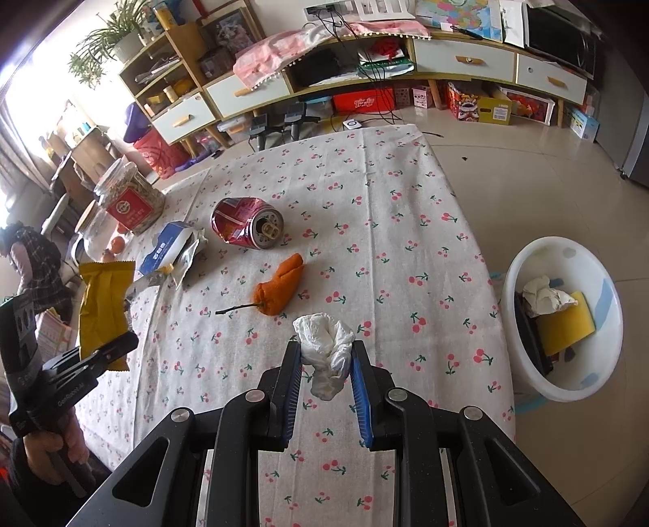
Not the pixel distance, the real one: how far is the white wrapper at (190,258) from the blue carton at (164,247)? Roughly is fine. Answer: 57 millimeters
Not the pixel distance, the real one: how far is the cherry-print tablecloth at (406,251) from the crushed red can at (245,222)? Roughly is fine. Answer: 181 millimeters
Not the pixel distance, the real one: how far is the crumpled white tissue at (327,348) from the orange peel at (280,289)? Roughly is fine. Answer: 131 millimeters
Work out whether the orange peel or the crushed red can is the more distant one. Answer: The crushed red can
